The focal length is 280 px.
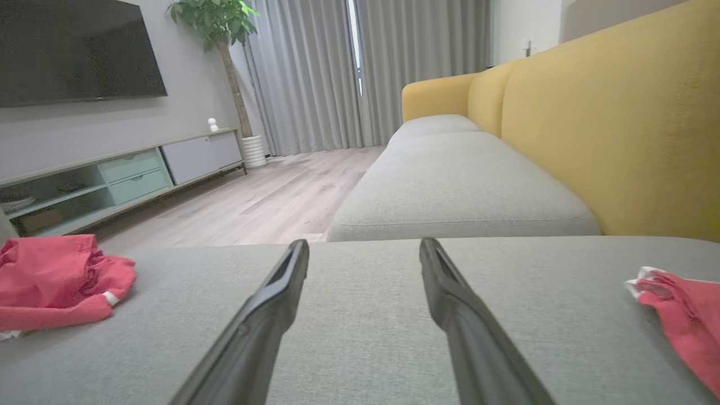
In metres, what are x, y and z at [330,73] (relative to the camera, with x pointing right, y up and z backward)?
(-0.370, 1.871, -3.408)

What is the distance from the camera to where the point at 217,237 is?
1543 millimetres

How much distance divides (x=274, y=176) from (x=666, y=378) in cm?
286.3

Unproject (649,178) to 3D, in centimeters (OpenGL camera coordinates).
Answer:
(47.6, 7.7, -43.6)

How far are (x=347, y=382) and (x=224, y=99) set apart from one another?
374.0 centimetres

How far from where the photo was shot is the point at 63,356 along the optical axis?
0.280 m

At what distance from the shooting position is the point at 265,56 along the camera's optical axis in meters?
3.478

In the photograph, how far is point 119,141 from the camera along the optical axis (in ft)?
6.884

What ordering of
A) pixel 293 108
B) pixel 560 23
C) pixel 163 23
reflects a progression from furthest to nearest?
1. pixel 293 108
2. pixel 163 23
3. pixel 560 23

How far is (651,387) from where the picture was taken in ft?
0.576

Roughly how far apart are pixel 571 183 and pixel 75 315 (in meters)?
0.945

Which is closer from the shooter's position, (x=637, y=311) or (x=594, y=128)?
(x=637, y=311)

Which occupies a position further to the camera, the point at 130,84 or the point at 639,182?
the point at 130,84

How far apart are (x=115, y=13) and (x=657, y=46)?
3.071 m

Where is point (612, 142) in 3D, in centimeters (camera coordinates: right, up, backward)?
(47.9, 15.8, -51.1)

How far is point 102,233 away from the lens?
1.891 metres

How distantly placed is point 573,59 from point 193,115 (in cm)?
313.6

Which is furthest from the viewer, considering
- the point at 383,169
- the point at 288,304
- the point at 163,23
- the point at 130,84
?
the point at 163,23

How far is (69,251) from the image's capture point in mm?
386

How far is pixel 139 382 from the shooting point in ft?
0.781

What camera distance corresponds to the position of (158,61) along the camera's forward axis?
2.412 m

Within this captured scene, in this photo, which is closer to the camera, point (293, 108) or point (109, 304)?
point (109, 304)

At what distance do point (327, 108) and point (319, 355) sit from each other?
3740 millimetres
